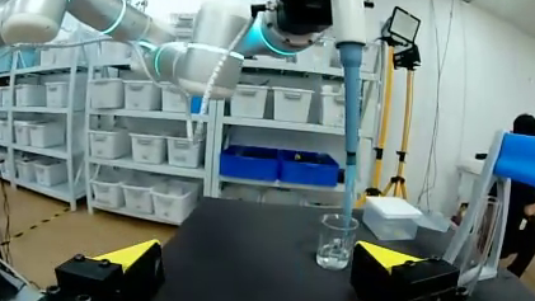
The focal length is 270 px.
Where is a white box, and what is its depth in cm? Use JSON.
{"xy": [292, 102], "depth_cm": 183.7}
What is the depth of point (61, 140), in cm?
235.1
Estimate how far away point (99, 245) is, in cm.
160.6
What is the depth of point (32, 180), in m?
2.199
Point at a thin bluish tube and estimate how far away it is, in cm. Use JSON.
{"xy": [348, 50], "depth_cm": 17.6}
